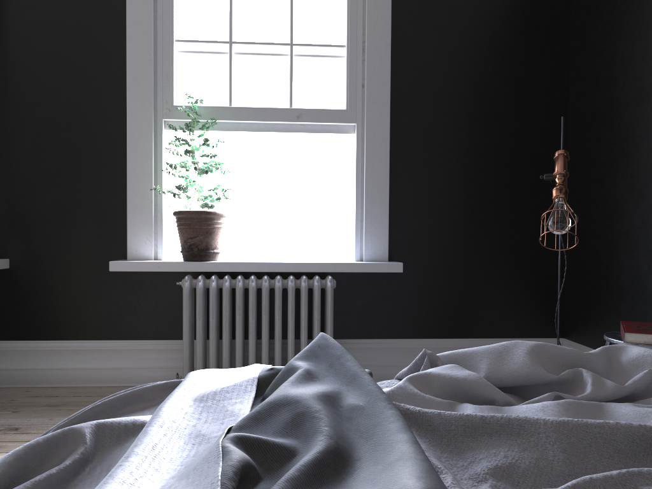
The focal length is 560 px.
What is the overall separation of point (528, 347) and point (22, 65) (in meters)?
3.98

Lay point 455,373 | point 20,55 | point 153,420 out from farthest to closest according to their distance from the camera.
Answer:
point 20,55
point 455,373
point 153,420

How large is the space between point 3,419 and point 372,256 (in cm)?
253

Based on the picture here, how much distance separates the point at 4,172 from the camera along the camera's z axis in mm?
3989

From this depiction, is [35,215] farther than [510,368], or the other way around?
[35,215]

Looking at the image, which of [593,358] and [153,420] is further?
[593,358]

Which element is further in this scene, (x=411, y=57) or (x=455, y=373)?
(x=411, y=57)

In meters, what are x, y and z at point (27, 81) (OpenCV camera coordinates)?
(-2.11, -1.23, 3.98)

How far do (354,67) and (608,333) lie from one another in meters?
2.51

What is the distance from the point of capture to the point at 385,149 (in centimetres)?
404

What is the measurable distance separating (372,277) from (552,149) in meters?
1.68

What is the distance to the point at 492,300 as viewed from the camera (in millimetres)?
4278

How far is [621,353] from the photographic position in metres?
1.52

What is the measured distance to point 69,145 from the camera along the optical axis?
158 inches

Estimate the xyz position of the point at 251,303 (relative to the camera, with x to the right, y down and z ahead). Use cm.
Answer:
(-49, 32, 376)

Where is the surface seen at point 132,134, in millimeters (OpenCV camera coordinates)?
(-1338, -839, 3908)

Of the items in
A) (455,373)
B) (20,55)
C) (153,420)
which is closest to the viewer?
(153,420)

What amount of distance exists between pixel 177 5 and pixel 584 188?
3158 mm

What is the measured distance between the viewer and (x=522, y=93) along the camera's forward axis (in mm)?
4240

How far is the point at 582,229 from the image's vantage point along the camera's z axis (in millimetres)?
4069

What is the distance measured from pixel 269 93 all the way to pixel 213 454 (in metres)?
3.45

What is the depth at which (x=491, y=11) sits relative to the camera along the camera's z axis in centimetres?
420

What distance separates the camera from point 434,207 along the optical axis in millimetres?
4220
